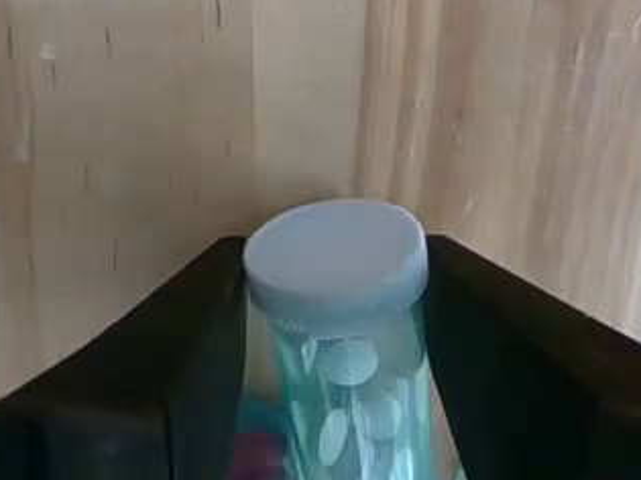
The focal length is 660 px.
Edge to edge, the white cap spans 2.6 centimeters.
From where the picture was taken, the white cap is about 9.6 centimeters away.
